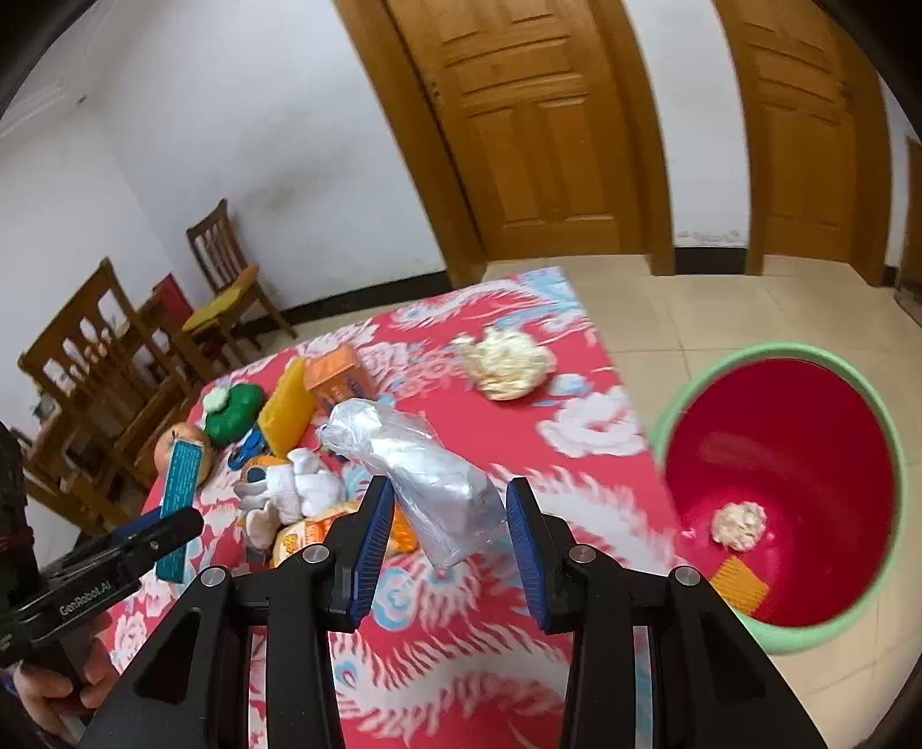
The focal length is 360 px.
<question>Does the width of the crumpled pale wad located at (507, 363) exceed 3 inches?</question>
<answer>No</answer>
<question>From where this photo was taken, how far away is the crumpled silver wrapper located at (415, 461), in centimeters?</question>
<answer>11.2 centimeters</answer>
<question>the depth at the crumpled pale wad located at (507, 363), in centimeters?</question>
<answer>23.6 centimeters</answer>
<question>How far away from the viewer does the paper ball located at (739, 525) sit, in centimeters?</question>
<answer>30.3 centimeters</answer>
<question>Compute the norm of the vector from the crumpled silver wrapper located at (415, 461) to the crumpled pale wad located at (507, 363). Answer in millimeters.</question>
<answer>139 millimeters</answer>
